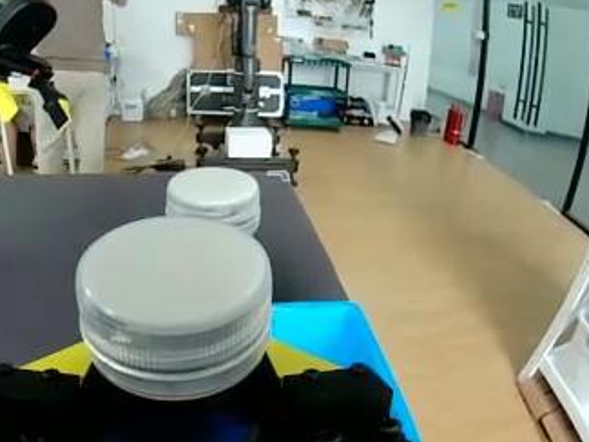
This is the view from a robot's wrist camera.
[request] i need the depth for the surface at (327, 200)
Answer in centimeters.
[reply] approximately 246.1cm
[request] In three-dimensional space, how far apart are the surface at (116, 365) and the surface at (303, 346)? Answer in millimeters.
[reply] approximately 260mm
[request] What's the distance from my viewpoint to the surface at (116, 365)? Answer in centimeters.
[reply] approximately 6.7cm
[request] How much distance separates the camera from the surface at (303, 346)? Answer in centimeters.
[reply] approximately 31.2cm
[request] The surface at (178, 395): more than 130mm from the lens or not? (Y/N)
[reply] N
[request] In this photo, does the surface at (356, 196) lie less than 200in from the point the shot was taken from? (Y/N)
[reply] Y
